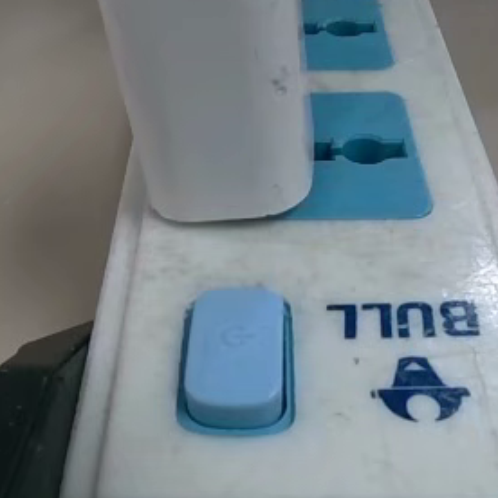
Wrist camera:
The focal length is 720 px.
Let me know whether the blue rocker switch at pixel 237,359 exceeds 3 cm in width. no
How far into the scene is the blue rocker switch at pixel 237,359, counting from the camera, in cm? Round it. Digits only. 8
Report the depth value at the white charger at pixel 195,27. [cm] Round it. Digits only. 8
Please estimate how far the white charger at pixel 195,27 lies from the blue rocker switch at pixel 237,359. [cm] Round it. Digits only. 4
